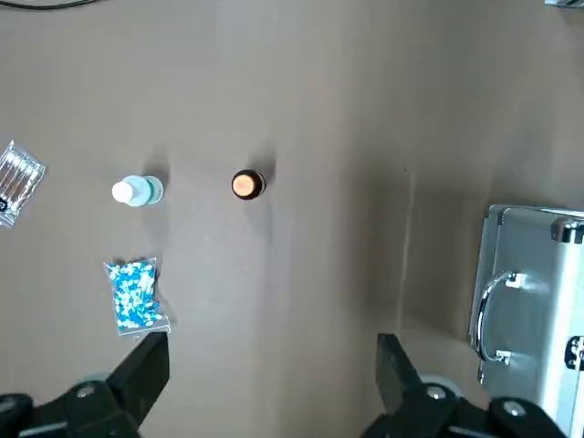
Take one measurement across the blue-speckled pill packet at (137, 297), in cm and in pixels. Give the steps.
True size ≈ 7.2 cm
Edge pixels: (113, 302), (155, 294)
Size in the image = √((155 − 113)² + (302 − 294)²) = 43 px
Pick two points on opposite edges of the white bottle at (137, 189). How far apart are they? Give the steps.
True size ≈ 4.6 cm
Edge pixels: (137, 175), (137, 206)
Size in the image = 206 − 175 = 31 px
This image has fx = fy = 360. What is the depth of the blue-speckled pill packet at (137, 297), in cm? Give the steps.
Distance = focal length × true size ÷ size in the image = 360 × 7.2 ÷ 43 = 60.3 cm
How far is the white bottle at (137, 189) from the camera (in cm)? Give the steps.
Distance = focal length × true size ÷ size in the image = 360 × 4.6 ÷ 31 = 53.4 cm
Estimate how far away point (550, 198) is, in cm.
58.1
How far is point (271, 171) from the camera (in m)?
0.582
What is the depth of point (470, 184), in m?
0.581
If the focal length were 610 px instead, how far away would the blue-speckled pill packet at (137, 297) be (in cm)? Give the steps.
Distance = focal length × true size ÷ size in the image = 610 × 7.2 ÷ 43 = 102.1 cm
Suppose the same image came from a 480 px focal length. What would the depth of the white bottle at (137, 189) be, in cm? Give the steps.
Distance = focal length × true size ÷ size in the image = 480 × 4.6 ÷ 31 = 71.2 cm
